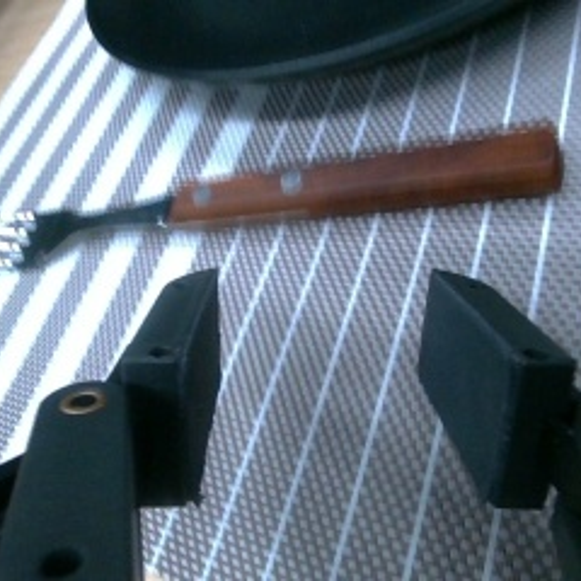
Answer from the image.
measured distance the dark round plate at [190, 39] to the wooden utensil handle at [504, 165] (inches): 4.8
longest side of the wooden utensil handle at [504, 165] (inches): 3.9
depth reading for the wooden utensil handle at [504, 165] (inches): 4.5
the wooden utensil handle at [504, 165] width (real) (inches): 0.5
